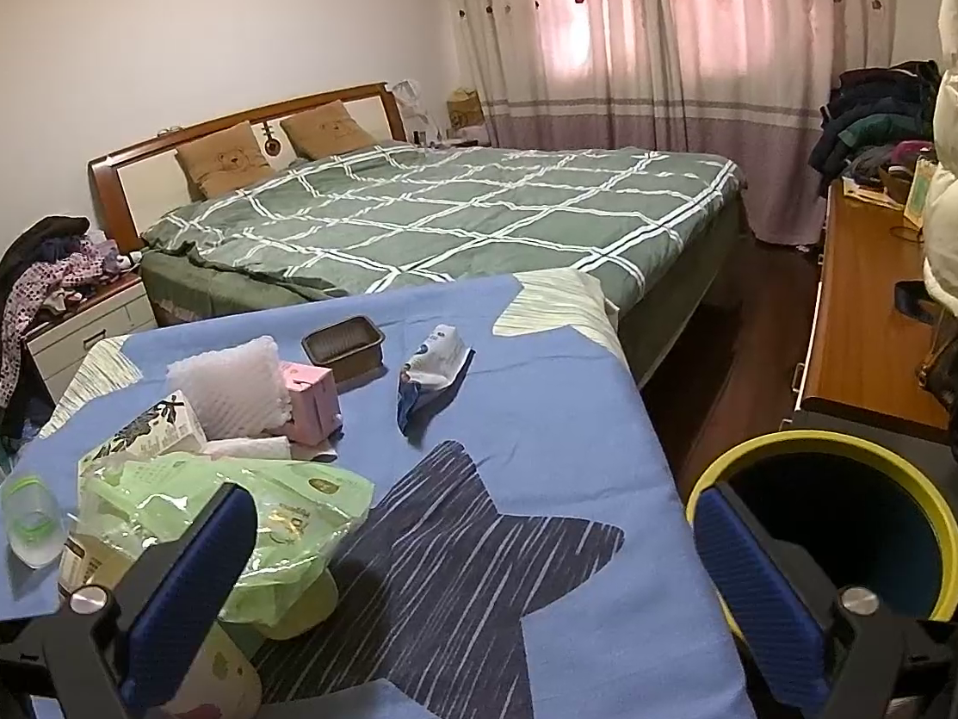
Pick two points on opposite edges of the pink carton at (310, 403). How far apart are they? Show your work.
True size ≈ 6.1 cm
Opposite edges: (310, 365), (312, 444)
Size in the image = √((312 - 310)² + (444 - 365)²) = 79 px
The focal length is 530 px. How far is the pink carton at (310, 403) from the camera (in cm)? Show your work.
Depth = focal length × true size / size in the image = 530 × 6.1 / 79 = 40.9 cm
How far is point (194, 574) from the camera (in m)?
0.088
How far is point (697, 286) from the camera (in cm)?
160.9
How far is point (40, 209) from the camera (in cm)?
177.4
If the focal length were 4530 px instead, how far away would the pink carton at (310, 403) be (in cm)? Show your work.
Depth = focal length × true size / size in the image = 4530 × 6.1 / 79 = 349.8 cm
